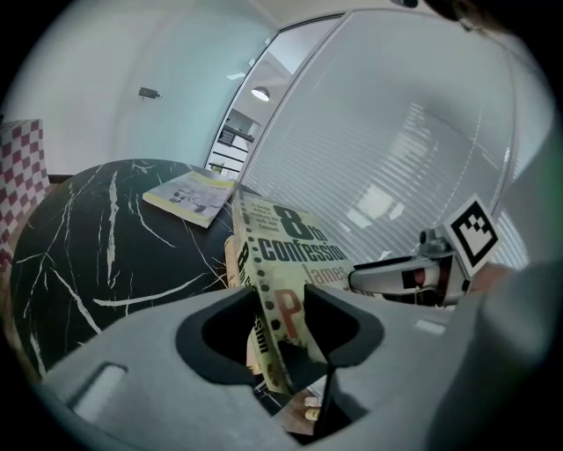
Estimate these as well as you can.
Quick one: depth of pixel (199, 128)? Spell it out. One hundred ten centimetres.
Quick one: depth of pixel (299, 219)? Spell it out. Twenty-two centimetres.
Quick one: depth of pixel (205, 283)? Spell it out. Nineteen centimetres.
